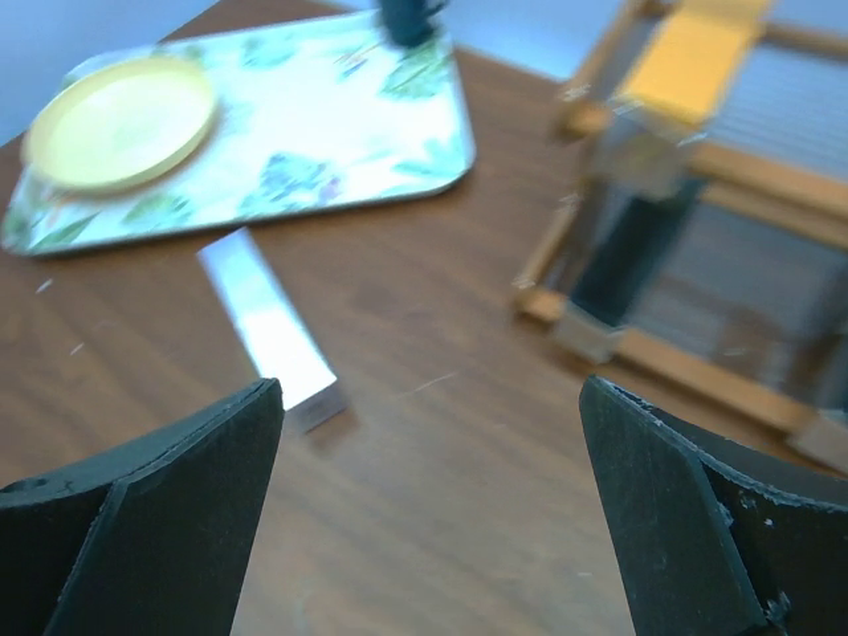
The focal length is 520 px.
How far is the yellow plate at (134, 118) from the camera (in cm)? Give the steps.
True size ~ 19.6 cm
Opposite edges: (28, 163), (214, 89)
Apparent size = sqrt((214 - 28)**2 + (163 - 89)**2) = 200 px
Distance = focal length * true size / apparent size = 520 * 19.6 / 200 = 51.0 cm
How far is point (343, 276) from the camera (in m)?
0.444
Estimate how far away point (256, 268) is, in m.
0.401
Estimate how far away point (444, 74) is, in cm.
56.4
